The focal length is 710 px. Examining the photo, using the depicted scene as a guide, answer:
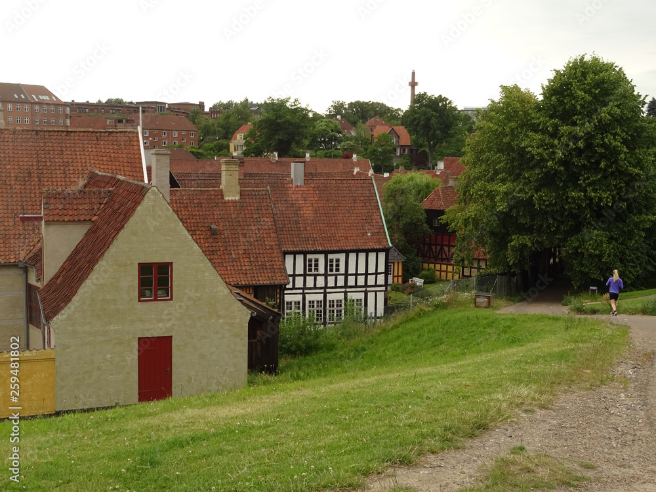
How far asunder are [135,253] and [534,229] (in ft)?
67.3

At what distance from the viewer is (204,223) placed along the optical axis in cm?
2955

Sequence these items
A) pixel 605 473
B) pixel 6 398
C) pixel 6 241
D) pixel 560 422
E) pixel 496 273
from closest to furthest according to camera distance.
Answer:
pixel 605 473 → pixel 560 422 → pixel 6 398 → pixel 6 241 → pixel 496 273

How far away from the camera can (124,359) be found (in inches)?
750

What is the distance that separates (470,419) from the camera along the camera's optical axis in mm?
11922

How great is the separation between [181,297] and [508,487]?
12.1 meters

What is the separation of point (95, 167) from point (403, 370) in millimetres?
14615

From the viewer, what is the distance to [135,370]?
19203 mm

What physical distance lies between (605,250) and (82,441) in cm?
2404

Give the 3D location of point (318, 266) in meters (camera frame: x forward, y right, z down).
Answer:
(36.12, -0.49, 1.02)

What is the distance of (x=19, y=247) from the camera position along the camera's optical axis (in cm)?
2330

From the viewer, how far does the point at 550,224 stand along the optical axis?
32.2m

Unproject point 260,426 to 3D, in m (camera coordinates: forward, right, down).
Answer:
(12.67, -1.22, 3.23)

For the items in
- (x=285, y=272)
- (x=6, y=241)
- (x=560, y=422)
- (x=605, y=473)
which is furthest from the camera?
(x=285, y=272)

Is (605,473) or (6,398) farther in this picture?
(6,398)

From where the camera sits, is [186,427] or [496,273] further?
[496,273]

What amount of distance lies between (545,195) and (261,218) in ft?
41.6

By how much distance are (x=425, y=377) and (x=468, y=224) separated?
26248 millimetres

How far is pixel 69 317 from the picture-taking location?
1844 cm

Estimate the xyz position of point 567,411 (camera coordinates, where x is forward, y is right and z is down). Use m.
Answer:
(12.70, 4.30, 2.98)

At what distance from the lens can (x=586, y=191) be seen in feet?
102

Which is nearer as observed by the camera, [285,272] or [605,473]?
[605,473]

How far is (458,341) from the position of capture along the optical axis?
2425 cm
